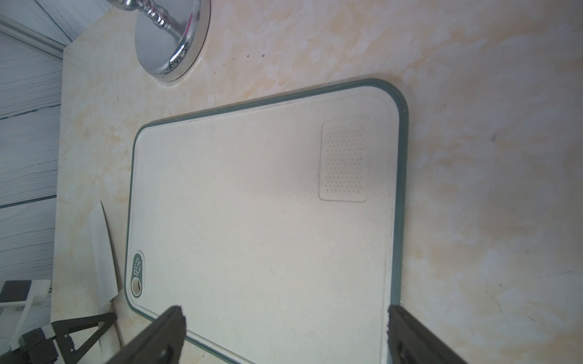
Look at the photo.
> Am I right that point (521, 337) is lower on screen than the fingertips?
Yes.
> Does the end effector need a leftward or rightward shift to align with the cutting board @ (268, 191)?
Left.
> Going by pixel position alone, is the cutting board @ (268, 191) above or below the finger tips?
Above.
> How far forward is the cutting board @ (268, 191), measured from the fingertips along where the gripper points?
Approximately 0.138 metres.
